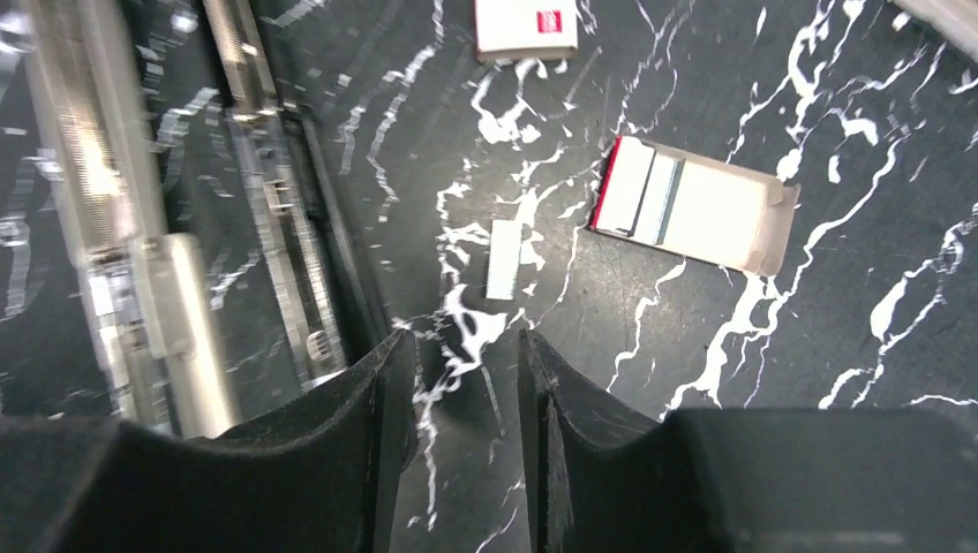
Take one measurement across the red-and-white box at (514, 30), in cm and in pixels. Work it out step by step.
True size ≈ 3.9 cm
Opposite edges: (476, 30), (577, 30)
Size in pixels = 577 - 476 = 101 px
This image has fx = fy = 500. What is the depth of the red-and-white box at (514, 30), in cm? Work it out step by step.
Depth = focal length · true size / size in pixels = 500 · 3.9 / 101 = 19.3 cm
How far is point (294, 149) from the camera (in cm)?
18.5
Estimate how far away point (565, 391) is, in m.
0.094
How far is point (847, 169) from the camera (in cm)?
20.9
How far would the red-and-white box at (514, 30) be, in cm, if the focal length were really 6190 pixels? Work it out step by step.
Depth = focal length · true size / size in pixels = 6190 · 3.9 / 101 = 239.0 cm
